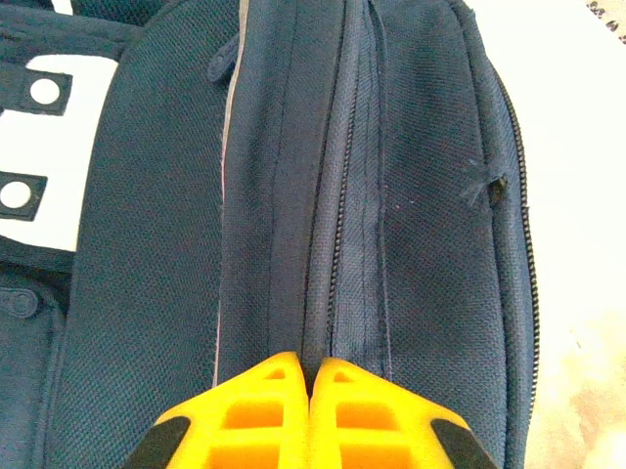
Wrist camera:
Q1. For this image, determine the depth of the spot at pixel (587, 36). (in millimetres) Digits only.
A1. 425

Q2. Which is further off, the spot at pixel (333, 383) or the spot at pixel (607, 366)?
A2. spot at pixel (607, 366)

Q3. Roughly how far is the spot at pixel (354, 372) from the spot at pixel (532, 424) in the actual scene? (in millimetres) Digits only.
A3. 281

Q4. The spot at pixel (607, 366) is how far from the spot at pixel (425, 425)? (in millimetres) Digits only.
A4. 348

Q5. The spot at pixel (546, 375) — depth? (in millimetres) Digits only.
A5. 299

